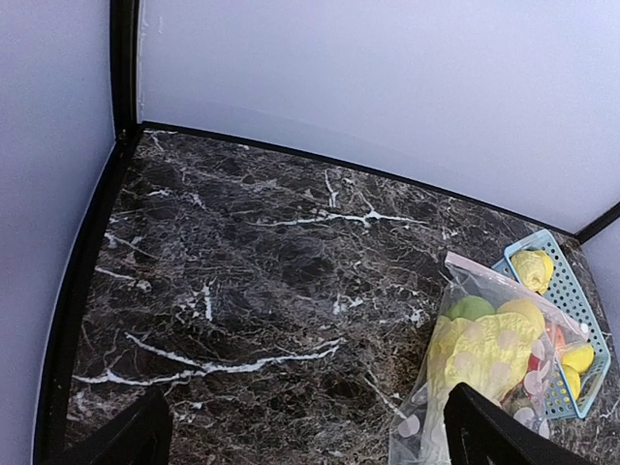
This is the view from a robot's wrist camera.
Please report the distance between the fingertips and the round yellow fruit at (524, 307).
About 36.2 cm.
